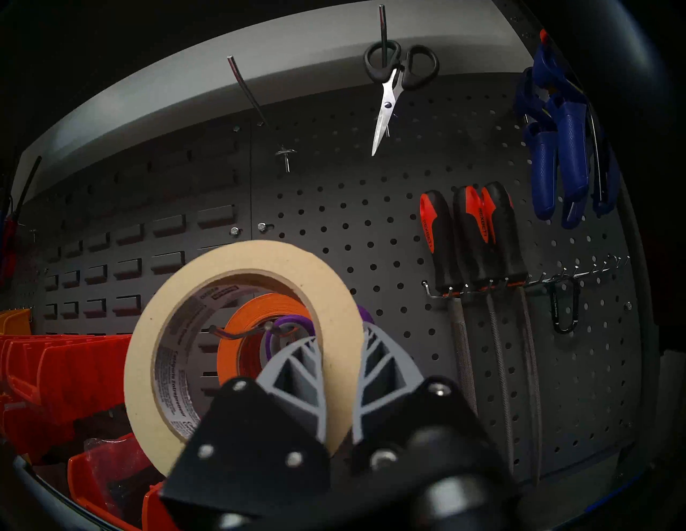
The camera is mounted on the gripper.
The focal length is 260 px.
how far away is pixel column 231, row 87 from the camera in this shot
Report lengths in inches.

19.7

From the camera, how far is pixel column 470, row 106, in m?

0.302

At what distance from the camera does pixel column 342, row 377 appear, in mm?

95

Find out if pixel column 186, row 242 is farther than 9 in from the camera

yes

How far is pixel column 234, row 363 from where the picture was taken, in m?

0.198

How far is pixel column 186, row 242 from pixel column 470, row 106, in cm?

40.3

